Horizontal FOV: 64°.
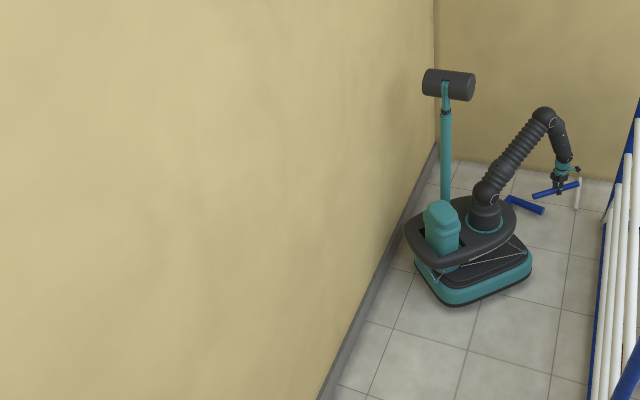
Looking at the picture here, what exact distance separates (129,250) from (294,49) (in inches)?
30.51

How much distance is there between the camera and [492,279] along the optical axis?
8.136ft

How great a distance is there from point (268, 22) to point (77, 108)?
635 mm

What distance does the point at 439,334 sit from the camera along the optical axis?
246.3 centimetres

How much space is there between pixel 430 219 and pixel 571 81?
1131 mm

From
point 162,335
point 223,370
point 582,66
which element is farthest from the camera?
point 582,66

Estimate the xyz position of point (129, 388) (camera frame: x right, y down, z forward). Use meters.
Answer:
(-0.414, 0.410, 1.117)

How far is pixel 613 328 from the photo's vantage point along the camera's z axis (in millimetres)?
1805

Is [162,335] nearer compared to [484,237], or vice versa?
[162,335]

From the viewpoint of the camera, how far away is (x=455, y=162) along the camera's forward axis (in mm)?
3362

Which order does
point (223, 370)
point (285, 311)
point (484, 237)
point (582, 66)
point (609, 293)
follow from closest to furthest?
point (223, 370), point (285, 311), point (609, 293), point (484, 237), point (582, 66)

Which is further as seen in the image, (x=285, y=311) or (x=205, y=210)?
(x=285, y=311)

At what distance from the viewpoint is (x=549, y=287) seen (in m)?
2.557

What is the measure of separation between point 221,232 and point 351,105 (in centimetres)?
86.4

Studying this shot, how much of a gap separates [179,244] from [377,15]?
1.322m

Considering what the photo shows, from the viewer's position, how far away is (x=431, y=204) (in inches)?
94.24

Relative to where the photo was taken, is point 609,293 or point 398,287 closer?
point 609,293

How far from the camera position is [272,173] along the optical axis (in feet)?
4.963

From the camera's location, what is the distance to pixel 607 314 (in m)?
2.049

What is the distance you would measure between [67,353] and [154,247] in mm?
266

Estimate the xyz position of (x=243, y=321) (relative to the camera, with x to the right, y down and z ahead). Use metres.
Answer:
(-0.225, 0.358, 1.513)

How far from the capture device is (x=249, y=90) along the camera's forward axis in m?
1.329

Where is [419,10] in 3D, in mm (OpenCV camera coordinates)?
(492, -937, 2540)
